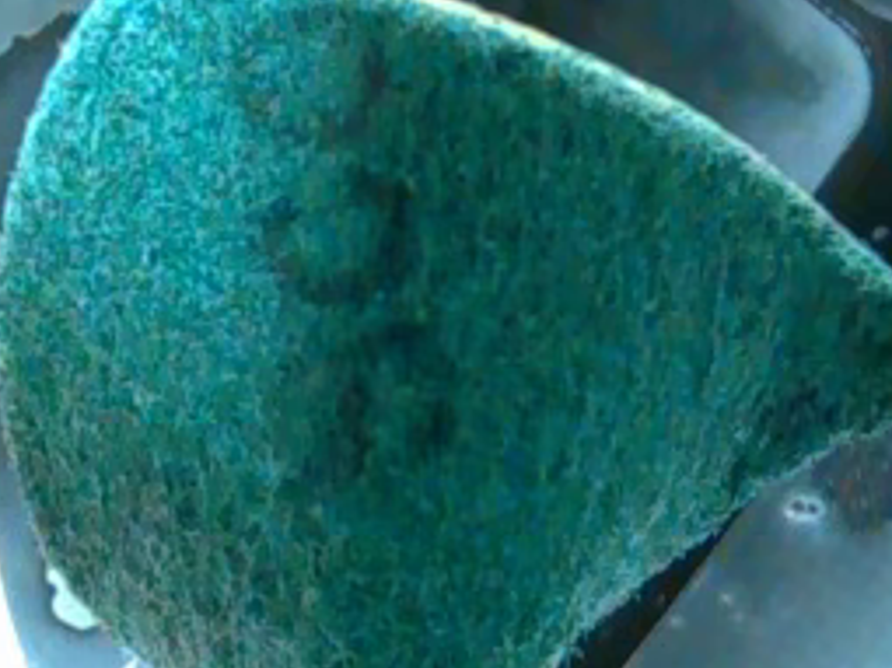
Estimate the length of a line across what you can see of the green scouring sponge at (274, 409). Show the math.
Real size: about 5.2 cm
Opposite edges: (69, 586), (650, 86)
Size in the image = sqrt((650 - 69)^2 + (586 - 86)^2) = 767 px
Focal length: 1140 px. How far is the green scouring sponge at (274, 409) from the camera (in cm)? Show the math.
Depth = focal length * real size / size in the image = 1140 * 5.2 / 767 = 7.7 cm
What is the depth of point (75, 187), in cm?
7.7
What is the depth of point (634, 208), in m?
0.074
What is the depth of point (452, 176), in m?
0.073
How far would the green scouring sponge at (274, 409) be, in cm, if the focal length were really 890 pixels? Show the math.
Depth = focal length * real size / size in the image = 890 * 5.2 / 767 = 6.0 cm
